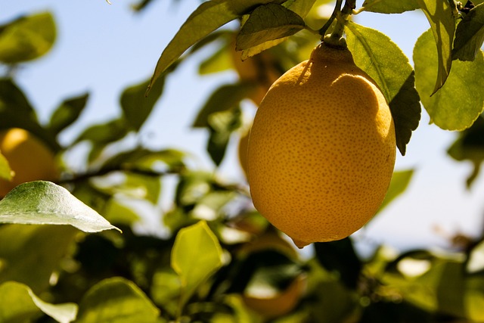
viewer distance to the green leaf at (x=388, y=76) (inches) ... 16.4
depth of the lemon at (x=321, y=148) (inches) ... 14.8
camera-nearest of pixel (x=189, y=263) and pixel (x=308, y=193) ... pixel (x=308, y=193)
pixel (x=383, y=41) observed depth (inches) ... 16.1
